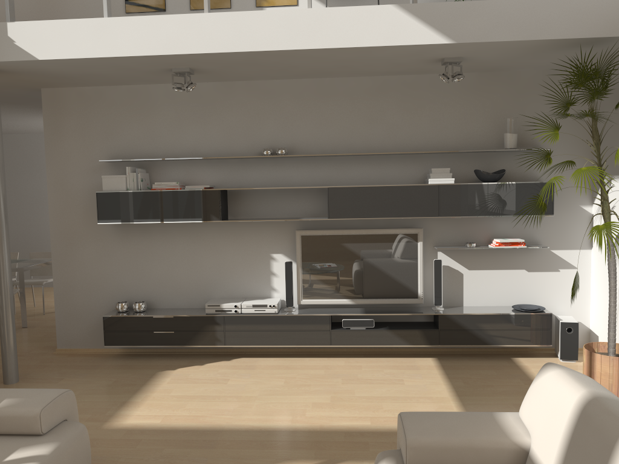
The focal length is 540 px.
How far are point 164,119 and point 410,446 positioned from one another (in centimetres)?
407

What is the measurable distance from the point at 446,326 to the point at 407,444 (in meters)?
2.82

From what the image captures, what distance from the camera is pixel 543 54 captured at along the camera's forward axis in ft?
14.5

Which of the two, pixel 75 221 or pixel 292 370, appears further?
pixel 75 221

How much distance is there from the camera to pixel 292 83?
5.18 metres

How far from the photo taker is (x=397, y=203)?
16.1 feet

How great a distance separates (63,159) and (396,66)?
340cm

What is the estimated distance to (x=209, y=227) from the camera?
211 inches

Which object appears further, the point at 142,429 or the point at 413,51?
the point at 413,51

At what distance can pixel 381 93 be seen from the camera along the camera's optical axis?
5.13 meters

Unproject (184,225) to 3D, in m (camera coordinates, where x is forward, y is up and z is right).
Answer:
(5.37, 0.06, -1.25)

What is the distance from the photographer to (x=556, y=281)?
5165 mm

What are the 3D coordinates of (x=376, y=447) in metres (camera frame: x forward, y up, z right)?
(3.40, -1.37, 0.43)

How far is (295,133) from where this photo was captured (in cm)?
522

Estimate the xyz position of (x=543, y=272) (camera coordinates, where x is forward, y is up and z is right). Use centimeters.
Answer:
(517, -39, 226)

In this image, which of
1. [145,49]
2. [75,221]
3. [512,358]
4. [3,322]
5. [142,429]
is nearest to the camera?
[142,429]

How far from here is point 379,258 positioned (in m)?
5.18

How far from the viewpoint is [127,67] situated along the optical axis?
179 inches

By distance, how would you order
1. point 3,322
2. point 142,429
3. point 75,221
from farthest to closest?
point 75,221 > point 3,322 > point 142,429

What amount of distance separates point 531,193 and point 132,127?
12.6 feet

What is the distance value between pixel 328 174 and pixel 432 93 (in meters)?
1.25

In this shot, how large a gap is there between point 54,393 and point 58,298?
9.51 feet
